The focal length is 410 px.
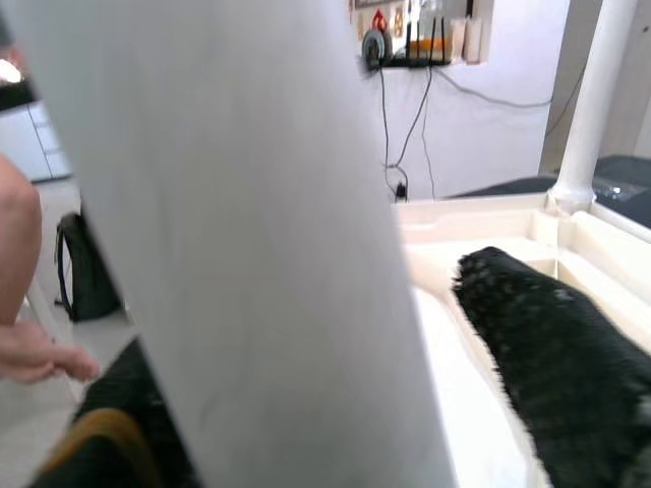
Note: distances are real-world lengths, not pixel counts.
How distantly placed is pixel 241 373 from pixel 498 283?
52 millimetres

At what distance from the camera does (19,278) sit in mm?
765

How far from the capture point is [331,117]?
5.7 cm

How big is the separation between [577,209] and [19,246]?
88.5cm

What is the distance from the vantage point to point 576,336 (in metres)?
0.065

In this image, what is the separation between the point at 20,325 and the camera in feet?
2.686

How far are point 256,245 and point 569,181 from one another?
524mm

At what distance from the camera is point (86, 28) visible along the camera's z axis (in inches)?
1.97

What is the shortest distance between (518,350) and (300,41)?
0.061m

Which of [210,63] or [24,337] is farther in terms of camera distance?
[24,337]

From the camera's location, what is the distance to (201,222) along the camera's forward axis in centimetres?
5.3

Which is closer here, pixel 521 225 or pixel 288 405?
pixel 288 405

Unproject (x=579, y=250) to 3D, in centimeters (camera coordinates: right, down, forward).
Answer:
(24.4, 0.9, 39.5)

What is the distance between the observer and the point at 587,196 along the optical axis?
45.7 cm

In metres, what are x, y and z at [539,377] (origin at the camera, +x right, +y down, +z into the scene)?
(0.035, 0.022, 0.067)

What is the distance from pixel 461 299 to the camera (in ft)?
0.287

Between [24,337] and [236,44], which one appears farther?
[24,337]

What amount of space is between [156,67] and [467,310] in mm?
71

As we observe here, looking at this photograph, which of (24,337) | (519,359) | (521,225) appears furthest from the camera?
(24,337)

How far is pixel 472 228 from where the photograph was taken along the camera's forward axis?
46.7 centimetres

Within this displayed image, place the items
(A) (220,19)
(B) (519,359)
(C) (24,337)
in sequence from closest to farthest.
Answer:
(A) (220,19)
(B) (519,359)
(C) (24,337)

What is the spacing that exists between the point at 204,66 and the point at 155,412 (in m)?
0.049

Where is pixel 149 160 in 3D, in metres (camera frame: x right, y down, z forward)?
(-0.023, -0.010, 0.053)
